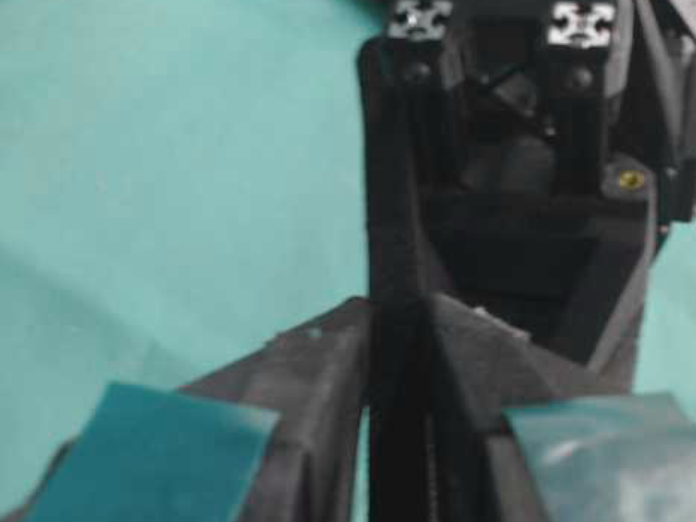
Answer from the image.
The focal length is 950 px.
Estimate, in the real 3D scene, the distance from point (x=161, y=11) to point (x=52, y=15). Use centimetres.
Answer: Roughly 6 centimetres in a straight line.
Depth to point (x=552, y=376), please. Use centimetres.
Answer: Close to 11 centimetres.
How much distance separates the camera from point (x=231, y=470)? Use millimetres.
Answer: Point (x=231, y=470) sits about 78 millimetres away.
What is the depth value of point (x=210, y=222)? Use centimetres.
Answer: It's about 42 centimetres away.
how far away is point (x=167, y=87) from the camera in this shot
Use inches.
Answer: Roughly 18 inches.
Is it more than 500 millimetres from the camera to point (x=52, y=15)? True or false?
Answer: False.
